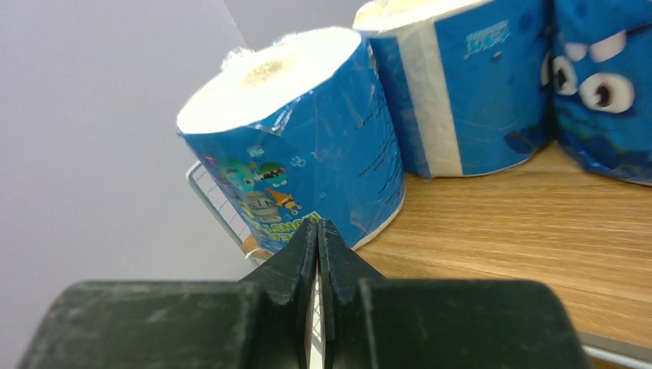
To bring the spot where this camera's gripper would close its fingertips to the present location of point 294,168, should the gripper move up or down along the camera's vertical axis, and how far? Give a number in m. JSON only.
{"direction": "up", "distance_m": 0.025}

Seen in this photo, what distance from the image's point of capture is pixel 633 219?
0.149 m

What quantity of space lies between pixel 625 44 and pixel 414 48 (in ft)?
0.269

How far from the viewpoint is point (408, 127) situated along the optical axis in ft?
0.645

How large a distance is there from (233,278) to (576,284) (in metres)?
0.691

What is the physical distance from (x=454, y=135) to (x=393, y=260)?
0.078m

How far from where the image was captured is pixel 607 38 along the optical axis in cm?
13.4

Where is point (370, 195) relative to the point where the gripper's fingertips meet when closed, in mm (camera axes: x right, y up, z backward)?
(29, 12, -35)

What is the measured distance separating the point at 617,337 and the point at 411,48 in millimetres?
144

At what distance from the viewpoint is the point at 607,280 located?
0.135m

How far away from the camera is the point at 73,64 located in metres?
0.473

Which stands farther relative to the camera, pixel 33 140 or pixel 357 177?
pixel 33 140

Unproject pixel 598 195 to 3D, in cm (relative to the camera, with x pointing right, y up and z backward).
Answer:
(13.8, -0.6, -16.5)

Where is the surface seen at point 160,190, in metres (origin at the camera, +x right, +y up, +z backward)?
(-0.291, -0.011, -0.592)

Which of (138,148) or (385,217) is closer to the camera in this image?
(385,217)

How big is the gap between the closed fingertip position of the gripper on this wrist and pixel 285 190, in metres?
0.025

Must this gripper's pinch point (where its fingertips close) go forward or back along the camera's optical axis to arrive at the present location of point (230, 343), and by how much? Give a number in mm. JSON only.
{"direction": "back", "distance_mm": 114}

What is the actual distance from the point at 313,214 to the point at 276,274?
0.296 feet

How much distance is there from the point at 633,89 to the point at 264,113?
15.4 centimetres

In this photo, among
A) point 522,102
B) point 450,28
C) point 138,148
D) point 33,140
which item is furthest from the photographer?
point 138,148

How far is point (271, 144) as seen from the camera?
145 millimetres

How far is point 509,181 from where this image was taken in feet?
0.635

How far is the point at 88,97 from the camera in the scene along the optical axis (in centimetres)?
49.4

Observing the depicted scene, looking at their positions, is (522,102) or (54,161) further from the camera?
(54,161)

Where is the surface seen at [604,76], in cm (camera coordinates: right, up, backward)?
(12.2, 4.7, -14.3)

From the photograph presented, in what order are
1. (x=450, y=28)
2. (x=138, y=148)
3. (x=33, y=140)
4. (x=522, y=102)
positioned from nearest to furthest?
1. (x=450, y=28)
2. (x=522, y=102)
3. (x=33, y=140)
4. (x=138, y=148)

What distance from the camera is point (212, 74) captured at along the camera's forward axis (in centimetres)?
62.0
